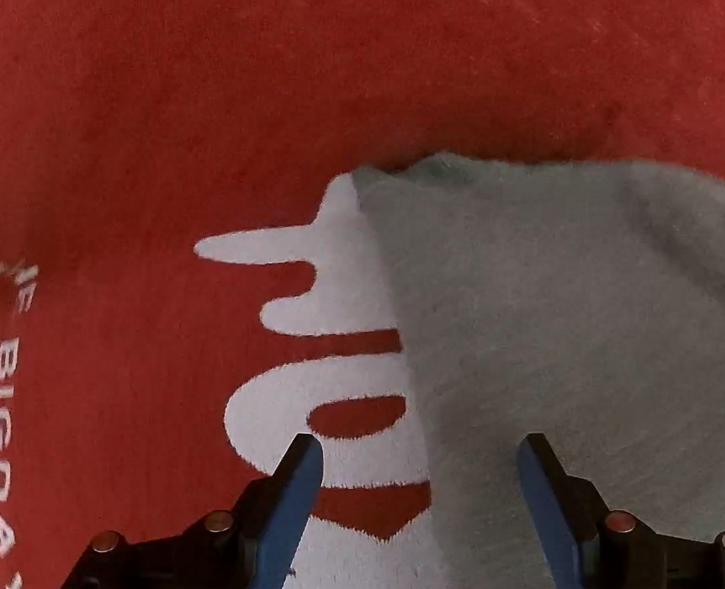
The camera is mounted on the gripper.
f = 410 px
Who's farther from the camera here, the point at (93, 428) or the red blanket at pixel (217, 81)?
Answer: point at (93, 428)
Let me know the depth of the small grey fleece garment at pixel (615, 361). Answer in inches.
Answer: 5.6
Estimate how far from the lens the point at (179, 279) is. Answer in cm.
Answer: 21.9
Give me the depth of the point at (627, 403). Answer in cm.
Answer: 13.4
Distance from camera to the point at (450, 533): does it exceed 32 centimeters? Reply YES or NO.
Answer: NO
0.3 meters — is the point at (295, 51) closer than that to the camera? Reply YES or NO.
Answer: YES
